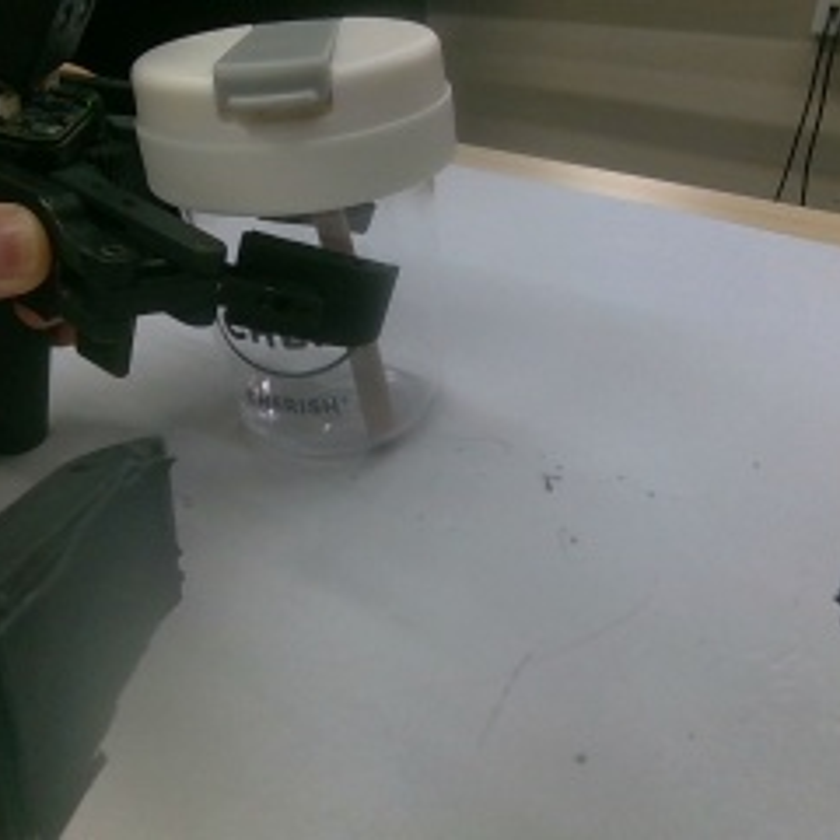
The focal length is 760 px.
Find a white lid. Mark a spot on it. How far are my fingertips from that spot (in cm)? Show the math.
Where the fingertips would meet: at (503, 463), depth ≈ 11.2 cm
White lid: at (344, 152), depth ≈ 17.1 cm
Forward = object depth − fingertip depth = 17.1 − 11.2 = 5.9 cm
Right of the fingertips ≈ -3.1 cm
Down from the fingertips ≈ -6.7 cm
Distance = √(forward² + right² + down²) = √(5.9² + (-3.1)² + (-6.7)²) = 9.5 cm
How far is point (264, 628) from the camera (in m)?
0.188
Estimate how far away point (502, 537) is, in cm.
21.1
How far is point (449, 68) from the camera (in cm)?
158.4
